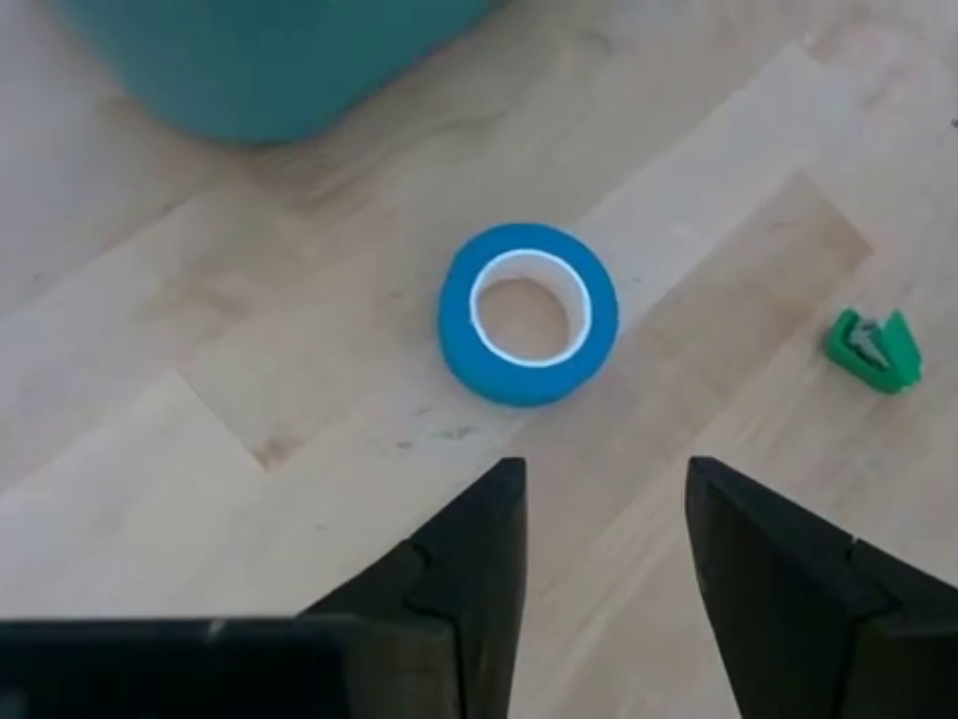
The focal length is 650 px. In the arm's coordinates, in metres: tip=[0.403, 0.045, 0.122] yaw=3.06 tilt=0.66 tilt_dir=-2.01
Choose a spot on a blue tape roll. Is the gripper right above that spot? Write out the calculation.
Blue tape roll: at (535, 252)
Where the gripper would land: (479, 512)
Offset right in the picture ≈ 0.013 m
Offset up in the picture ≈ 0.088 m
Picture right, in the arm's axes = (cos(yaw), sin(yaw)) = (cos(3.06), sin(3.06)) = (-0.997, 0.082)
Picture up, in the arm's axes = (-sin(yaw), cos(yaw)) = (-0.082, -0.997)
Move = offset right × picture right + offset up × picture up = 0.013 × (-0.997, 0.082) + 0.088 × (-0.082, -0.997) = (-0.020, -0.087) m
New position = tip + move = (0.403, 0.045) + (-0.020, -0.087) = (0.383, -0.042) m
Distance to move = √((-0.020)² + (-0.087)²) = 0.089 m
Lined up (within 0.02 m)? 0.089 ≥ 0.02, so no
